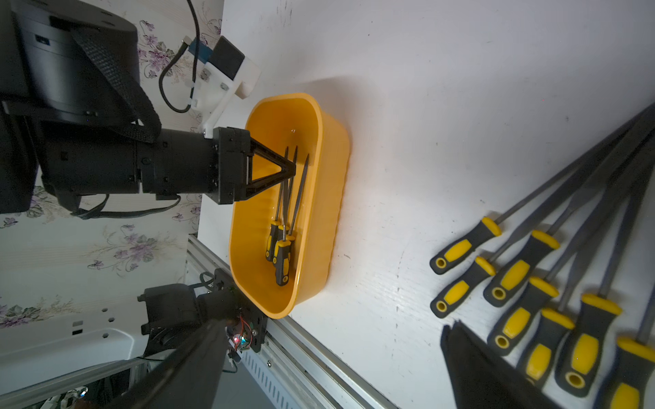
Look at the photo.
Operator: left/right distance from the fingertips to the black-and-yellow handle near 451,256
(Unit: cm)
Robot: 10.3 centimetres right
Operator: Along the gripper's pointing direction, how far is the fingertip plane from the black-and-yellow handle near 451,256? (Unit: cm)
Robot: 9.3 centimetres
